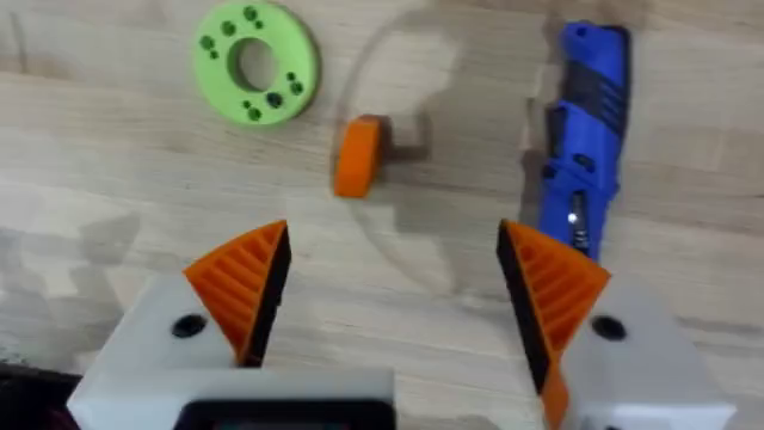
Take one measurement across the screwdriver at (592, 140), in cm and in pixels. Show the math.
True size ≈ 4.9 cm
Edge pixels: (547, 134), (622, 145)
Apparent size = sqrt((622 - 547)^2 + (145 - 134)^2) = 76 px
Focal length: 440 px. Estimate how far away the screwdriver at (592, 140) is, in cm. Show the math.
Depth = focal length * true size / apparent size = 440 * 4.9 / 76 = 28.4 cm
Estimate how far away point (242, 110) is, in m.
0.321
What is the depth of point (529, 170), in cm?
34.0
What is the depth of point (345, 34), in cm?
32.0
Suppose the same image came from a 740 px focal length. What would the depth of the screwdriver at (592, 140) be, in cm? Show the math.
Depth = focal length * true size / apparent size = 740 * 4.9 / 76 = 47.7 cm
